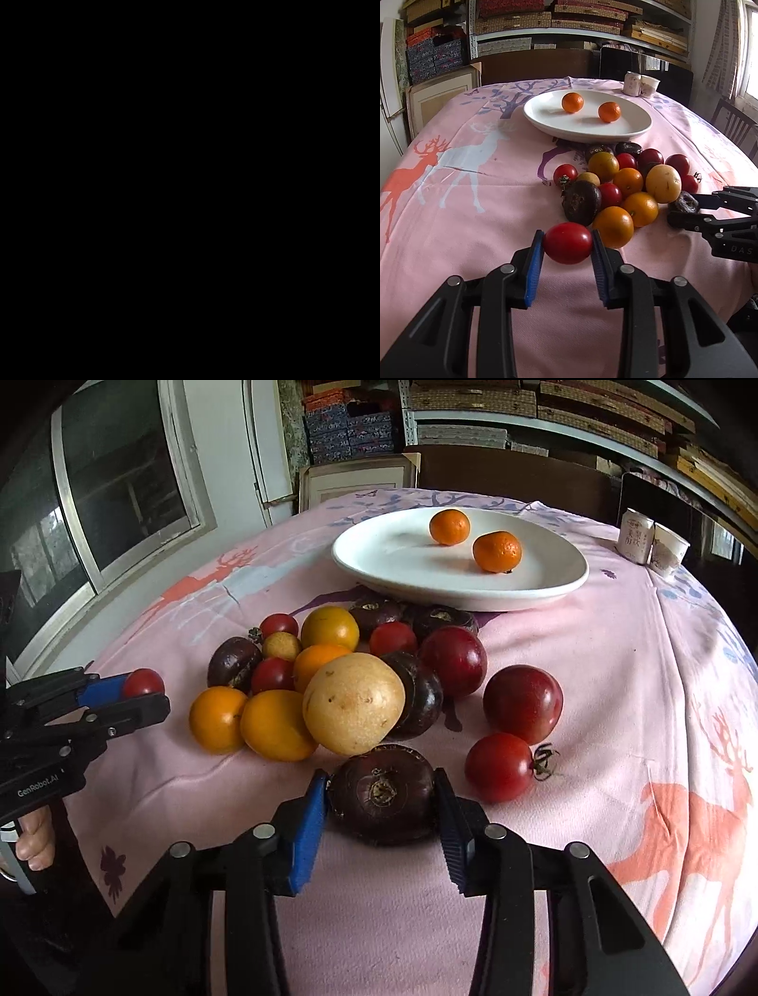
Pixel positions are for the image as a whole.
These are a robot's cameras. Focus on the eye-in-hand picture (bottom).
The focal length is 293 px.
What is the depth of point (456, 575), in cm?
25.2
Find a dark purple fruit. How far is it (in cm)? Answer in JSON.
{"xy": [381, 795], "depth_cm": 10.7}
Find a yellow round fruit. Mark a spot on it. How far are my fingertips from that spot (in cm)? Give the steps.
Where the fingertips would meet: at (384, 783), depth: about 12.9 cm
Yellow round fruit: at (352, 702), depth: about 10.5 cm
Ahead = object depth - fingertip depth = 10.5 - 12.9 = -2.4 cm
Right of the fingertips: about -1.1 cm
Down from the fingertips: about -3.6 cm
Distance = sqrt(ahead^2 + right^2 + down^2) = sqrt((-2.4)^2 + (-1.1)^2 + (-3.6)^2) = 4.5 cm
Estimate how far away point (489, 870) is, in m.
0.066
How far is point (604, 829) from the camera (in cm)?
9.5
